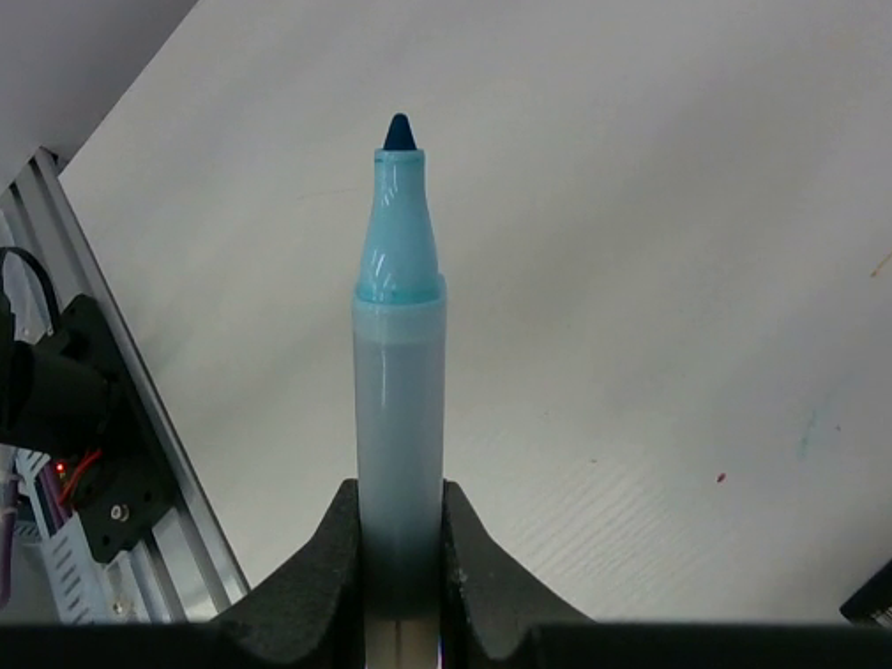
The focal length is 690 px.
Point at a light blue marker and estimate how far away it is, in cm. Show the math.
Position in the image: (400, 292)
Edges: (355, 409), (442, 409)
Size in the image = 442 - 355 = 87 px
Actual size: about 1.3 cm
Depth = focal length * actual size / size in the image = 690 * 1.3 / 87 = 10.3 cm
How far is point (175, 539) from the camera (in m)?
0.39
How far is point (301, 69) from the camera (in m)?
0.45
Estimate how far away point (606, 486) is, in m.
0.28
